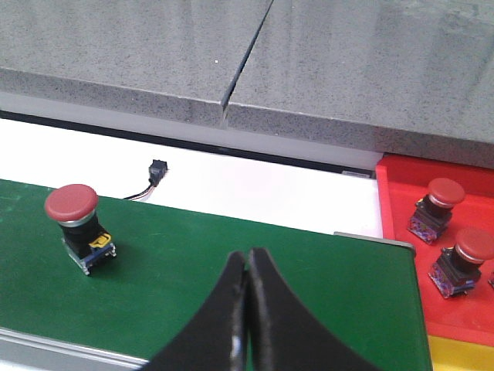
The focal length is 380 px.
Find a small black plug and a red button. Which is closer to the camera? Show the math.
Small black plug: at (158, 168), depth: about 51.3 cm
Red button: at (72, 201), depth: about 29.0 cm
Depths: 29.0 < 51.3
Closer to the camera: red button
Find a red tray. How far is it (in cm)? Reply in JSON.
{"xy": [464, 317], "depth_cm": 38.8}
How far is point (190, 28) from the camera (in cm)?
65.5
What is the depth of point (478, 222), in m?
0.484
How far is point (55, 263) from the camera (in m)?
0.333
